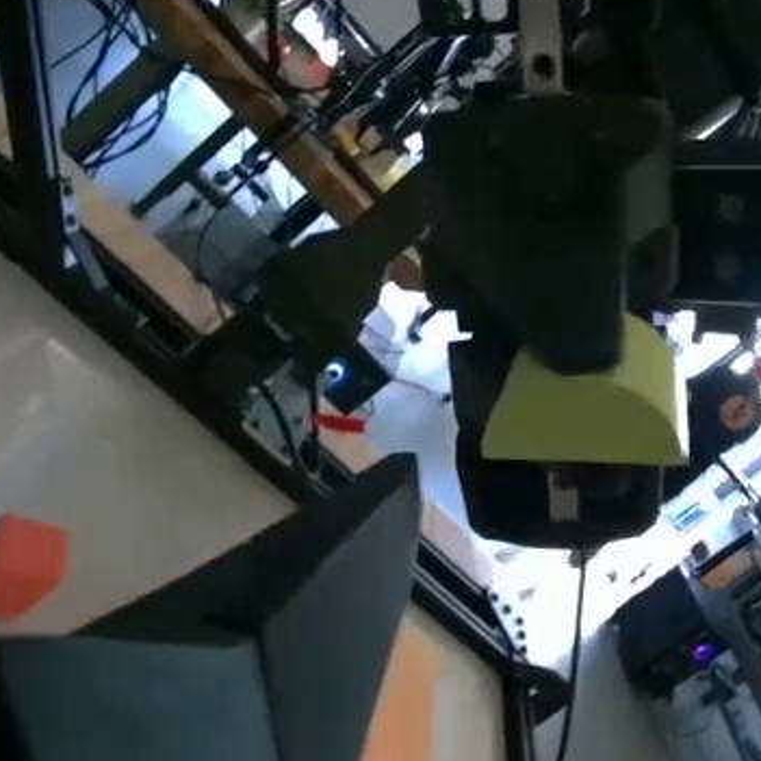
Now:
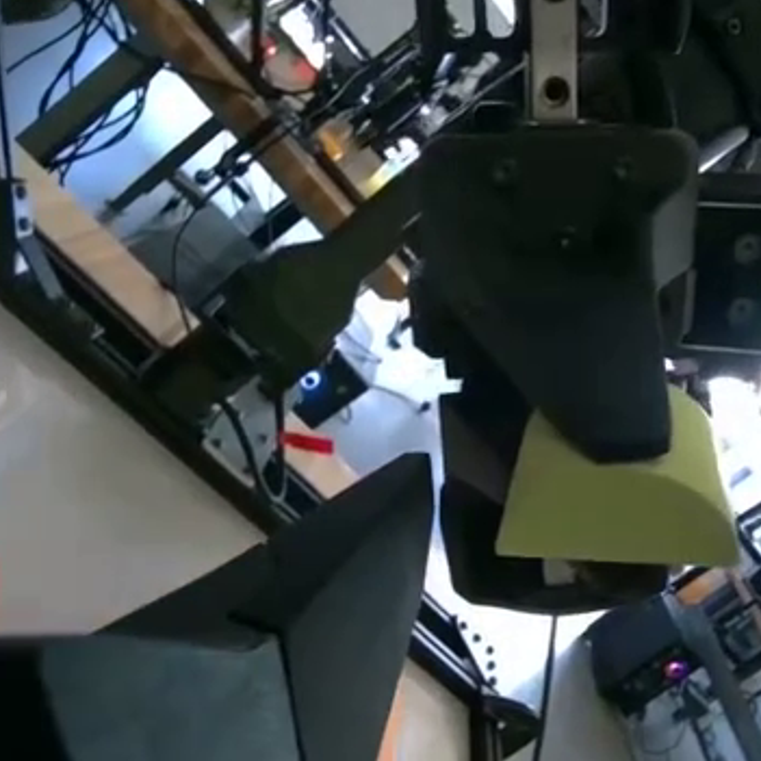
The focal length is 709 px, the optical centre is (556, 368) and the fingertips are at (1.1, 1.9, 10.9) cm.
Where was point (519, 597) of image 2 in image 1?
[527, 531]
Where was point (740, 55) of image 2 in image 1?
[730, 30]
